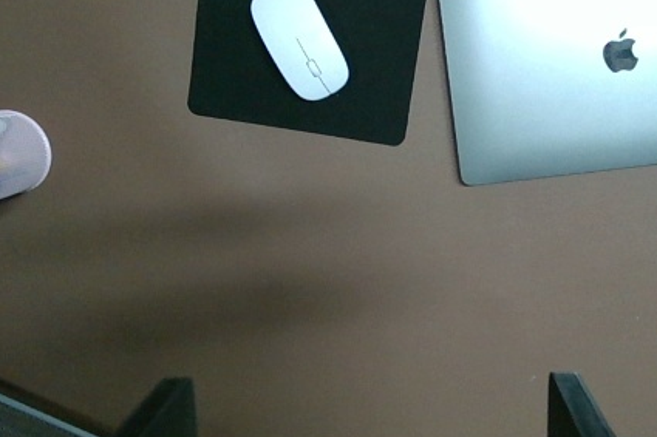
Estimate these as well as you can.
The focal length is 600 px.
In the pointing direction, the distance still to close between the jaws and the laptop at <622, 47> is 14.9 inches.
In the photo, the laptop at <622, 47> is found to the right of the gripper.
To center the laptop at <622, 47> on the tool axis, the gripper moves 7.7 inches to the right and 5.2 inches up.
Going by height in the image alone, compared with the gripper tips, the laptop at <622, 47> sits higher.
